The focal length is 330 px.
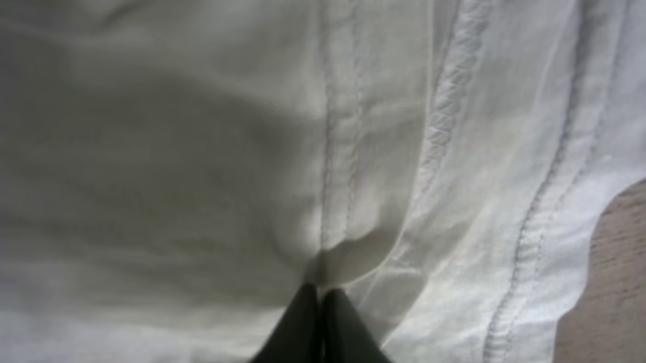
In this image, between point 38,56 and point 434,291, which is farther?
point 434,291

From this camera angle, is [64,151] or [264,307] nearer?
[64,151]

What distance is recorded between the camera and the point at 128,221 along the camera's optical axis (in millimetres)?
87

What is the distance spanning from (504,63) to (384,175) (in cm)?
3.5

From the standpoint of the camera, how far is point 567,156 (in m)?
0.077

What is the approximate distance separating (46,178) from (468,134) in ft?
0.339

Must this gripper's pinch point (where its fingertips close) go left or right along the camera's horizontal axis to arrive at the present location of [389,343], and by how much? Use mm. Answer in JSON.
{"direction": "right", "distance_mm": 23}

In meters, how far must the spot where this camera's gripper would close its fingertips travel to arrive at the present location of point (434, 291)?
0.034

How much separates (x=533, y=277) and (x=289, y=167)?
3.05 inches

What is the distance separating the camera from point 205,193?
0.274 feet

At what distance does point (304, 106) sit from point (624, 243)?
0.097 metres

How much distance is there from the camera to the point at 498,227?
3.40 inches

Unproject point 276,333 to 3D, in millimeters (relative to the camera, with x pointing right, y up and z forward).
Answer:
(-9, -30, 64)

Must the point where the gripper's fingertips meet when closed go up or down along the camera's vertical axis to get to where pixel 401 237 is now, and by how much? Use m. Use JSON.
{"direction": "up", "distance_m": 0.020}

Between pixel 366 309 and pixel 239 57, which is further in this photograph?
pixel 366 309

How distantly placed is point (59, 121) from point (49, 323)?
0.074 metres

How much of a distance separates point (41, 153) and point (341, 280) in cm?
8.3

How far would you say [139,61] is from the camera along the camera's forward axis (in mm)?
69

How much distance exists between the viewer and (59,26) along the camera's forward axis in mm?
66

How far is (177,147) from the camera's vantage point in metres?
0.078

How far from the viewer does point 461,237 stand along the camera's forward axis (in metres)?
0.087

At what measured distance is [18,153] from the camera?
7.9cm

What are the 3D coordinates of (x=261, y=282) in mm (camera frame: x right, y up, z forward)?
(-17, -30, 95)

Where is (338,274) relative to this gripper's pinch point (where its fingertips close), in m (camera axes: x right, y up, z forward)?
(0.005, 0.008, -0.003)

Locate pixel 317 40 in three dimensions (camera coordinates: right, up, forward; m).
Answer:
(-0.001, 0.028, 0.066)
